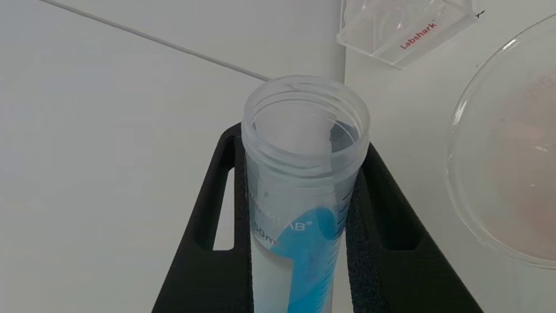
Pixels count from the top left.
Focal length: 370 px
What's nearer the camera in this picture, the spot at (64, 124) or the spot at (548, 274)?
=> The spot at (548, 274).
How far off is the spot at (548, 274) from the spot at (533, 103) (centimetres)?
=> Around 12 centimetres.
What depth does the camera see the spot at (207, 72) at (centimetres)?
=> Around 39 centimetres.
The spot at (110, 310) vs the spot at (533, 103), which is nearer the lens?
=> The spot at (533, 103).
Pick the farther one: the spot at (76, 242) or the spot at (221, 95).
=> The spot at (221, 95).
